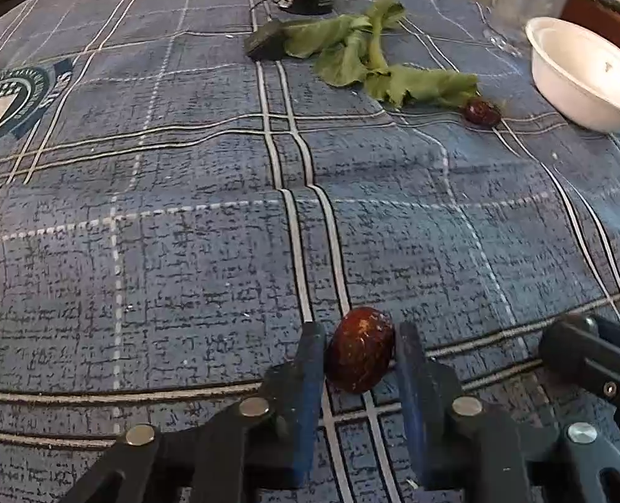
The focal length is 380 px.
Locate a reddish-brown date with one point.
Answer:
(360,357)

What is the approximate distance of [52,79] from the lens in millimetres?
225

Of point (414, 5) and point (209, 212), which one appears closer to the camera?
point (209, 212)

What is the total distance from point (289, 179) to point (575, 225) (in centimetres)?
15.7

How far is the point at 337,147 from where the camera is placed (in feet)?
0.614

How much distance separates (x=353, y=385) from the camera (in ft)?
0.382

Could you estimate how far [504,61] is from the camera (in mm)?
309

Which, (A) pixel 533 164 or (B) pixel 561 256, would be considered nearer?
(B) pixel 561 256

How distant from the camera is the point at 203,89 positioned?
0.221 meters

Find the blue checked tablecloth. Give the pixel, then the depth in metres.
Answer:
(178, 203), 0.143 metres

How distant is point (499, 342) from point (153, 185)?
16.6 cm

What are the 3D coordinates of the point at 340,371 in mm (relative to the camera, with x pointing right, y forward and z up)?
(9, 117, -38)

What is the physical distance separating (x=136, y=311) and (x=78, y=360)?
3.1 cm

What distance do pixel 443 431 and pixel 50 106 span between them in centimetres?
28.3

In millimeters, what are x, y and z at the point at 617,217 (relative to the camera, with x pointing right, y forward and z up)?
(188, 177, 19)

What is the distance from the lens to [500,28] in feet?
1.125

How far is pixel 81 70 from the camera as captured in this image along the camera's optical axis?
23.3 cm

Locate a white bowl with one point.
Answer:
[591, 83]

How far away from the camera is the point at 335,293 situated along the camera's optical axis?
14.3 centimetres

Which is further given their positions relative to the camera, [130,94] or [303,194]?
[130,94]
